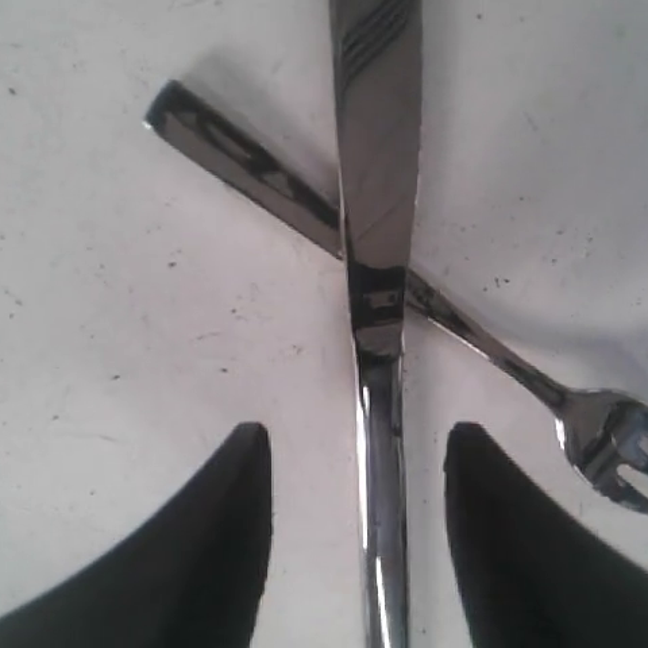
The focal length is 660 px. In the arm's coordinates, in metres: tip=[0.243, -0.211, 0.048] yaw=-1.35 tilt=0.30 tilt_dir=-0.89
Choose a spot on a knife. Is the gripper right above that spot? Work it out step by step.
Knife: at (374, 33)
Spot straight below the gripper: (329, 418)
Error right in the image ≈ 0.007 m
Error up in the image ≈ 0.077 m
Image right, in the arm's axes = (cos(yaw), sin(yaw)) = (cos(-1.35), sin(-1.35)) = (0.219, -0.976)
Image up, in the arm's axes = (-sin(yaw), cos(yaw)) = (0.976, 0.219)
Move = error right · image right + error up · image up = 0.007 · (0.219, -0.976) + 0.077 · (0.976, 0.219) = (0.077, 0.010) m
Target = tip + move = (0.243, -0.211) + (0.077, 0.010) = (0.320, -0.201) m
Distance to move = √(0.077² + 0.010²) = 0.078 m
Lined up (within 0.02 m)? 0.078 ≥ 0.02, so no
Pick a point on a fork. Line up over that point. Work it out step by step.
Fork: at (605, 425)
Spot straight below the gripper: (329, 418)
Error right in the image ≈ 0.067 m
Error up in the image ≈ -0.008 m
Image right, in the arm's axes = (cos(yaw), sin(yaw)) = (cos(-1.35), sin(-1.35)) = (0.219, -0.976)
Image up, in the arm's axes = (-sin(yaw), cos(yaw)) = (0.976, 0.219)
Move = error right · image right + error up · image up = 0.067 · (0.219, -0.976) + (-0.008) · (0.976, 0.219) = (0.007, -0.067) m
Target = tip + move = (0.243, -0.211) + (0.007, -0.067) = (0.250, -0.278) m
Distance to move = √(0.007² + (-0.067)²) = 0.067 m
Lined up already (within 0.02 m)? 0.067 ≥ 0.02, so no
